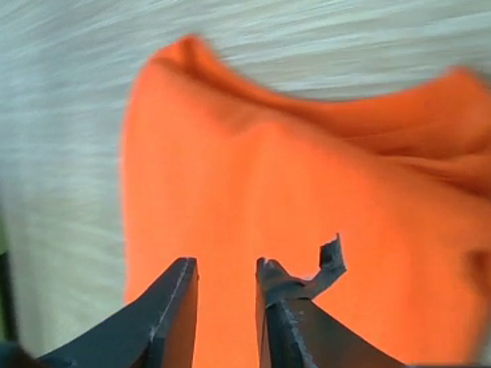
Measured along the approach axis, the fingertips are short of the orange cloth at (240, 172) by 95 millimeters.
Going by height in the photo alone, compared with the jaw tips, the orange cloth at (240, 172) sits higher.
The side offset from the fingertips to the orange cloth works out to 5 millimeters right.
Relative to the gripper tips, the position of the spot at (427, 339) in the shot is lower.
